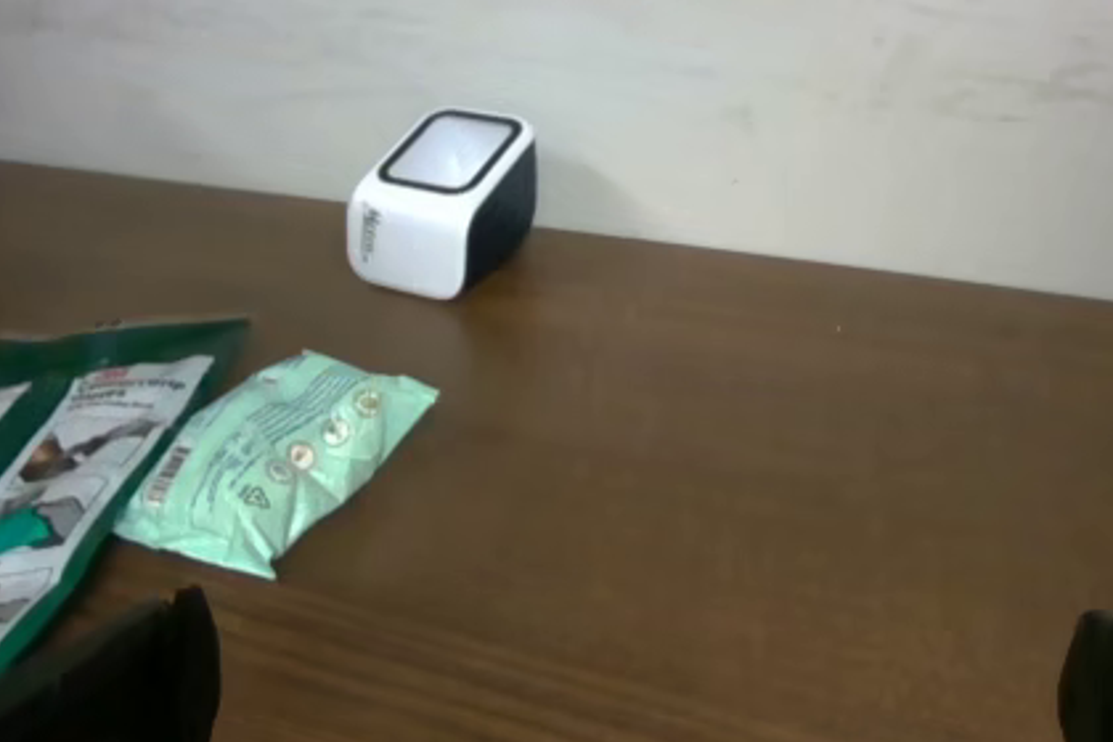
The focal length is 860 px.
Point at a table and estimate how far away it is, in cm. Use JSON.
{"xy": [891, 478], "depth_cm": 40.5}
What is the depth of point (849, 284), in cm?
59.1
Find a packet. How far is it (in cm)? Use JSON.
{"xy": [282, 457], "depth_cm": 33.5}
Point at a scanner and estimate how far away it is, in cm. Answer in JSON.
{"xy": [443, 202], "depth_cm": 52.5}
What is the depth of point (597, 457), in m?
0.41
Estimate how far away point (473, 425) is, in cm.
43.0
